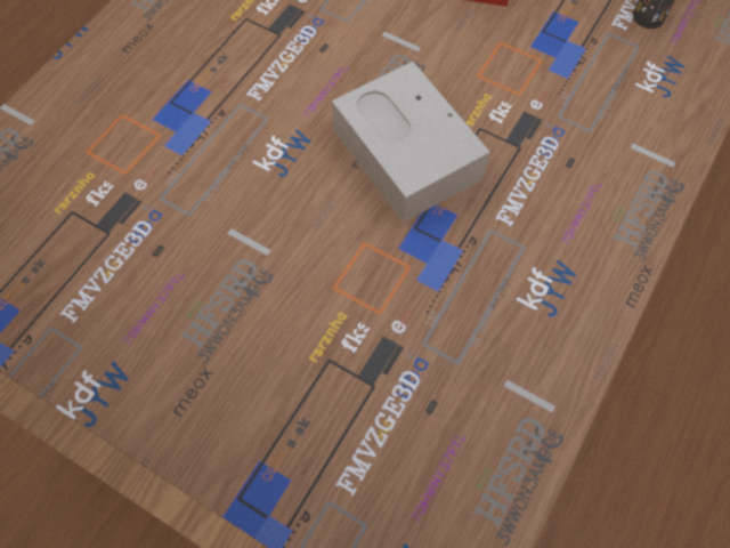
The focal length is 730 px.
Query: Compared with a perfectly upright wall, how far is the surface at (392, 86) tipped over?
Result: 90°
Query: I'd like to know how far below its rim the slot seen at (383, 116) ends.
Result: 0.006m
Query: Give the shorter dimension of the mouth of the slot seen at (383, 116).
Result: 0.046m
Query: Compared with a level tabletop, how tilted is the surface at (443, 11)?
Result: 0°
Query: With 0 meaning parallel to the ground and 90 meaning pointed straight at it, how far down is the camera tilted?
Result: 64°
